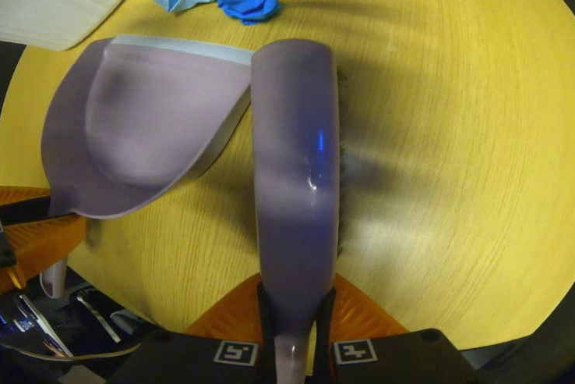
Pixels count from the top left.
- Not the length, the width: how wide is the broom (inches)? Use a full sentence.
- The width across the broom works out to 1.4 in.
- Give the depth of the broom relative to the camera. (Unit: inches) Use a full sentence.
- The z-distance from the camera to the broom is 3.8 in.
